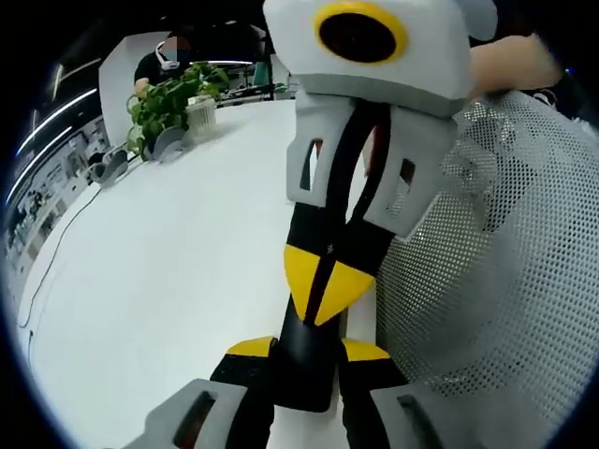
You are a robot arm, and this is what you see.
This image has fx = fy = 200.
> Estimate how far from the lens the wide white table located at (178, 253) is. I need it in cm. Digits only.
17.8
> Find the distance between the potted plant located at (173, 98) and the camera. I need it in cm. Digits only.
33.6
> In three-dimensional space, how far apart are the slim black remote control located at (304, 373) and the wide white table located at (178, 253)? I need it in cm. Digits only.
17.3
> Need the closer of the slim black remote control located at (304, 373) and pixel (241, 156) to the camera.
slim black remote control located at (304, 373)
